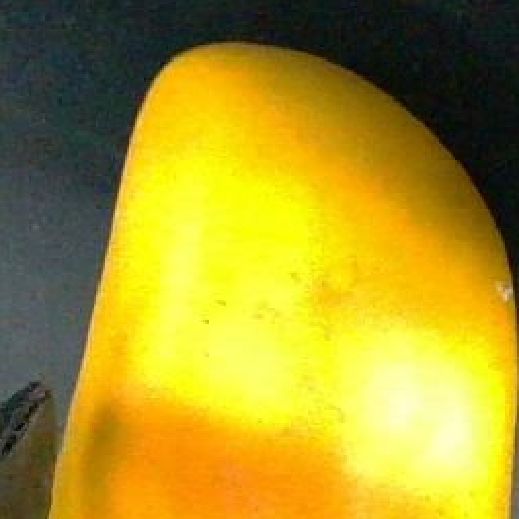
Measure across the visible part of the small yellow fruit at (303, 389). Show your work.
Real size ≈ 5.6 cm
Edge pixels: (80, 375), (514, 404)
Size in pixels = √((514 − 80)² + (404 − 375)²) = 435 px
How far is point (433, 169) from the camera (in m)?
0.111
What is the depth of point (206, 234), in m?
0.099
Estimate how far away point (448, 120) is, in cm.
14.8
